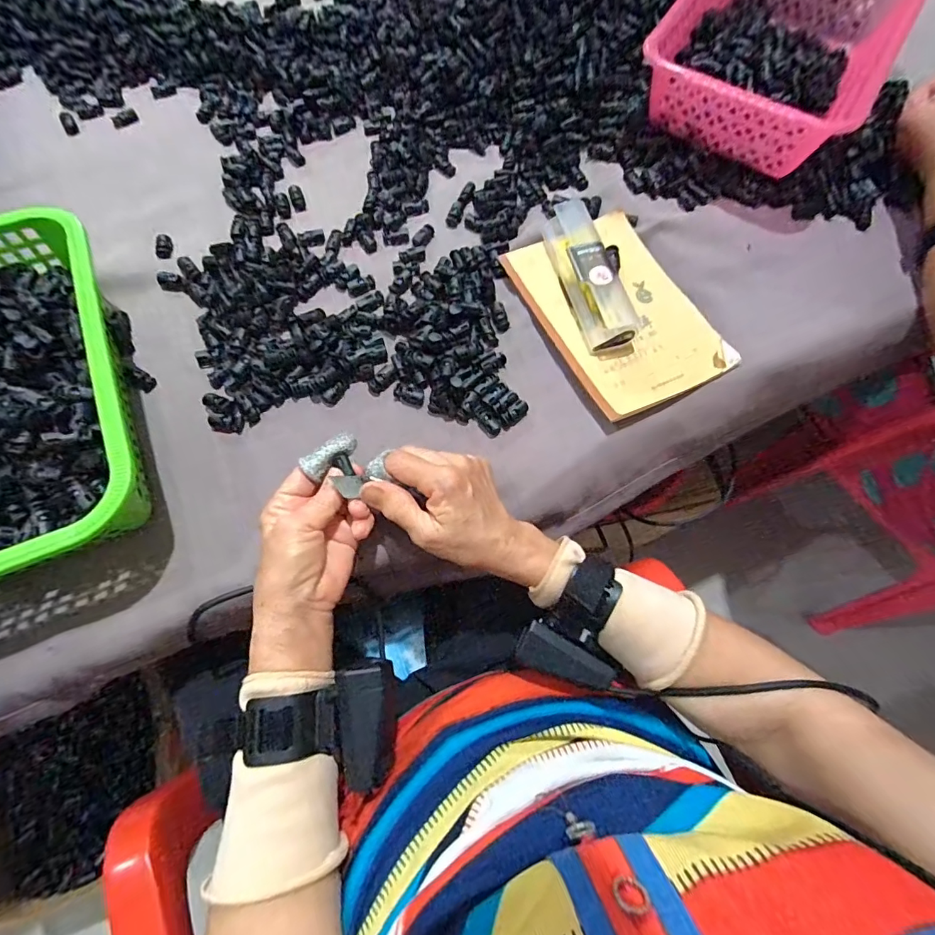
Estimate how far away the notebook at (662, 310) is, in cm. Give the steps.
Endpoints: (538, 241), (654, 408)
Actual span ≈ 19.7 cm
Span in the image = √((654 − 538)² + (408 − 241)²) = 203 px
Focal length ≈ 460 px
Distance from the camera = focal length × actual span / span in the image = 460 × 19.7 / 203 = 44.6 cm
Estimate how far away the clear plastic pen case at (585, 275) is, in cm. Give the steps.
Endpoints: (559, 202), (619, 346)
Actual span ≈ 15.0 cm
Span in the image = √((619 − 559)² + (346 − 202)²) = 156 px
Distance from the camera = focal length × actual span / span in the image = 460 × 15.0 / 156 = 44.2 cm
